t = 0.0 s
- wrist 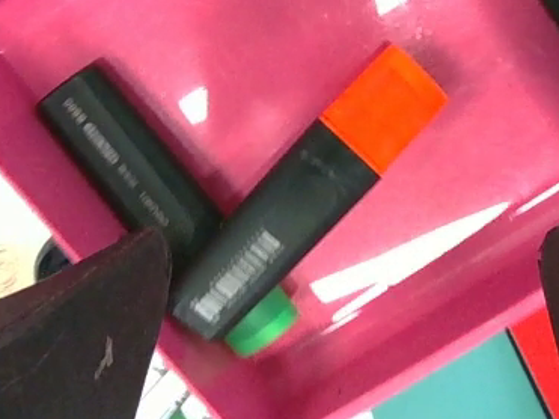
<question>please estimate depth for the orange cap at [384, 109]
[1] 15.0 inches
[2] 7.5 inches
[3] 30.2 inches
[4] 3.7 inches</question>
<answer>[2]</answer>
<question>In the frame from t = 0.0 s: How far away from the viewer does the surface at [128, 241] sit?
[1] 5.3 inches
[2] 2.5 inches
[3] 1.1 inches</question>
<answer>[1]</answer>
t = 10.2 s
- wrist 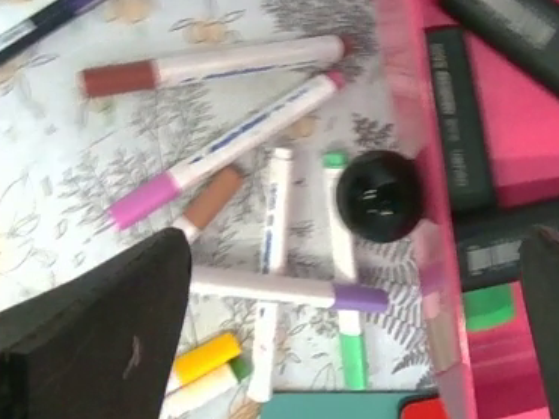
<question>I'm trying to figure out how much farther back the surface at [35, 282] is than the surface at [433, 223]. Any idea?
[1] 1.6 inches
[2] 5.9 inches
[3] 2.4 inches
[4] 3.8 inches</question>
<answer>[4]</answer>
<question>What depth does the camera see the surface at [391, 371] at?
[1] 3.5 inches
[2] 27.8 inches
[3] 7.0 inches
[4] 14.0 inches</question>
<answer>[4]</answer>
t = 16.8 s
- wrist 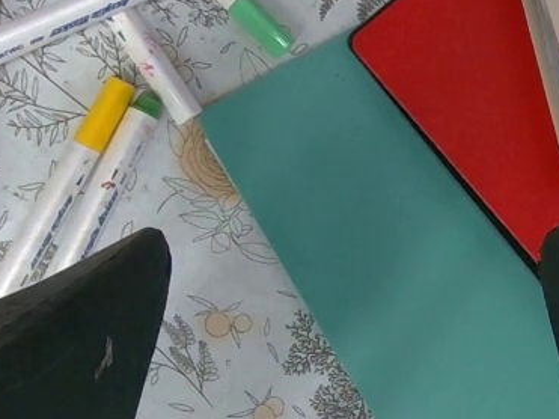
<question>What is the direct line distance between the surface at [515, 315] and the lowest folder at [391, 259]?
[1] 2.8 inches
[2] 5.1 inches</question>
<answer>[1]</answer>
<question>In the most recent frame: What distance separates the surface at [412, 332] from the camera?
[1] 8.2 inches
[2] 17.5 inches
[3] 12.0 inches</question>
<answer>[3]</answer>
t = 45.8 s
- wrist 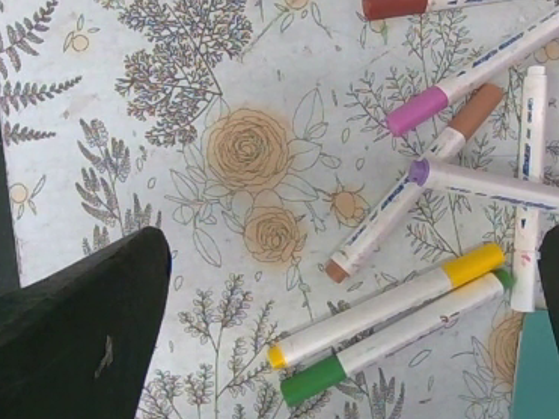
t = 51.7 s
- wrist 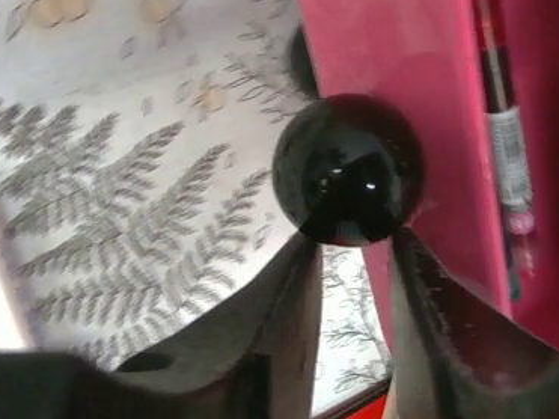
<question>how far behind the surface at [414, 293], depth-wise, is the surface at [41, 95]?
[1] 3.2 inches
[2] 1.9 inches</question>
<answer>[1]</answer>
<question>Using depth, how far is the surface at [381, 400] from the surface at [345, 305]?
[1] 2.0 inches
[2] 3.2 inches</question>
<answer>[1]</answer>
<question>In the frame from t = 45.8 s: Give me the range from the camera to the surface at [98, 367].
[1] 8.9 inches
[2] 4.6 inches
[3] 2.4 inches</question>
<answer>[2]</answer>
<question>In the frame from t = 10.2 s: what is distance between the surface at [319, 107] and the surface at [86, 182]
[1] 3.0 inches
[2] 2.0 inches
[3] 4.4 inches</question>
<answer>[3]</answer>
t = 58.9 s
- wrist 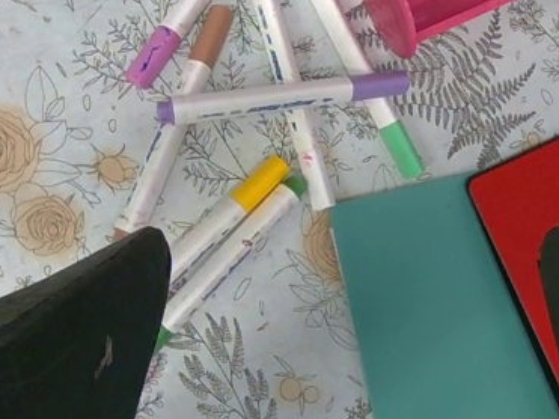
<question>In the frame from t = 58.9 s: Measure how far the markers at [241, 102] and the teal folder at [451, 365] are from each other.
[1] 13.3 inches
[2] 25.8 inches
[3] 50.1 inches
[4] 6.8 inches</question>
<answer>[4]</answer>
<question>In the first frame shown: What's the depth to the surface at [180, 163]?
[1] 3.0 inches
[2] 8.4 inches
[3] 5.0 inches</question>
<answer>[2]</answer>
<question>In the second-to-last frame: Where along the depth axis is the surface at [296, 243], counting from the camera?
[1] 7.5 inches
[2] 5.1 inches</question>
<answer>[2]</answer>
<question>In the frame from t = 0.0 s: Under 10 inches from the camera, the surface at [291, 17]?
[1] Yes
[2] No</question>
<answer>[1]</answer>
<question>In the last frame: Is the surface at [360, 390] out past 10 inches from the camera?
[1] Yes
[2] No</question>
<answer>[1]</answer>
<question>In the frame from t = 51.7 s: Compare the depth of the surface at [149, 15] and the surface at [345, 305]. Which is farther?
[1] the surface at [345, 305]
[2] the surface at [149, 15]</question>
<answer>[1]</answer>
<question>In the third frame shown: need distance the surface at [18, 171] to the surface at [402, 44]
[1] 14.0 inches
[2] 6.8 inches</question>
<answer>[2]</answer>
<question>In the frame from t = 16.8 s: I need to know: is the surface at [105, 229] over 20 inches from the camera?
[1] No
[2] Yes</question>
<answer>[1]</answer>
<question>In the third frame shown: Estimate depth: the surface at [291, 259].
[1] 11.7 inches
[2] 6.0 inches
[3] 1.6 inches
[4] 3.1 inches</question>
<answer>[1]</answer>
